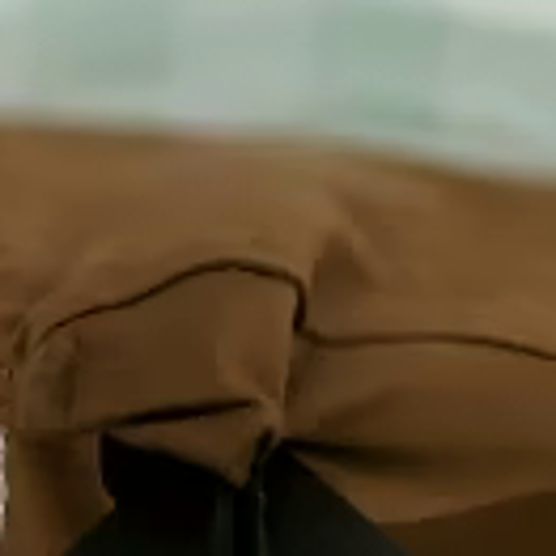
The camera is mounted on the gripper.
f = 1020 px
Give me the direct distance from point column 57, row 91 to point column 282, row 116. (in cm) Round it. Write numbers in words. six centimetres
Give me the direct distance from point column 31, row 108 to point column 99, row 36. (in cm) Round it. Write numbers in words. three centimetres
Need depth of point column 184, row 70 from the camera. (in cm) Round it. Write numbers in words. twenty-eight centimetres
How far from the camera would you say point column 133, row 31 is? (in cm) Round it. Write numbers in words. twenty-eight centimetres
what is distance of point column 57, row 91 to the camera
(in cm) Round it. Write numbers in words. twenty-eight centimetres
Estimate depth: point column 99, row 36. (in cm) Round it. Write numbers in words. twenty-eight centimetres
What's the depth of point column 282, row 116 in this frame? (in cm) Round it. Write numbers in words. twenty-nine centimetres
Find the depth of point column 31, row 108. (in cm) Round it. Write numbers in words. twenty-eight centimetres
